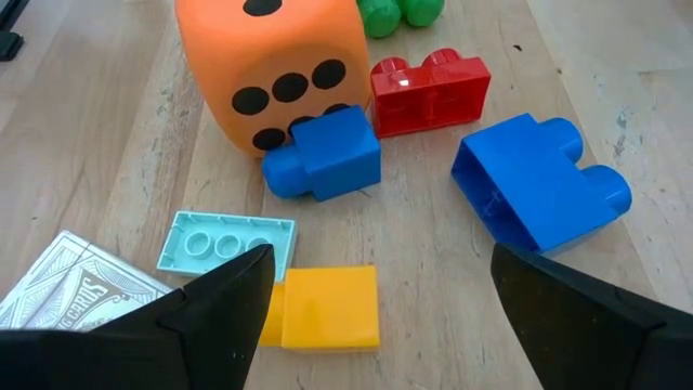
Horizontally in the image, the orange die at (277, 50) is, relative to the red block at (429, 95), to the left.
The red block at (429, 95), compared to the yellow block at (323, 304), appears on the right side in the image.
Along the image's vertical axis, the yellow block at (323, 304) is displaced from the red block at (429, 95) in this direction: down.
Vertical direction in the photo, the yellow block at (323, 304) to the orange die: up.
